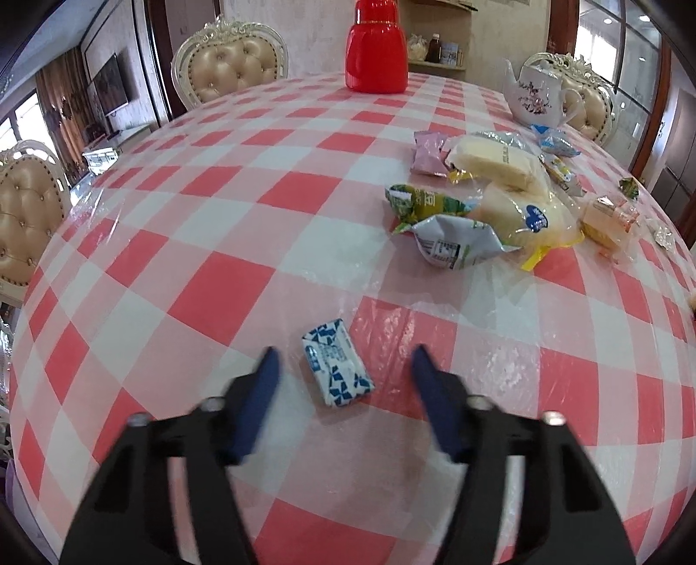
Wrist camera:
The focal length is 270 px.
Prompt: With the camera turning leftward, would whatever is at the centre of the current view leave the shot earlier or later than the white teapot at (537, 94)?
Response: later

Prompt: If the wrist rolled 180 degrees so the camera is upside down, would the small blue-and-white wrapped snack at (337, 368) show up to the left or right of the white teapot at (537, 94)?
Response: right

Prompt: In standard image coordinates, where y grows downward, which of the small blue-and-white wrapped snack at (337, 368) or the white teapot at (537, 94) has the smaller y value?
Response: the white teapot

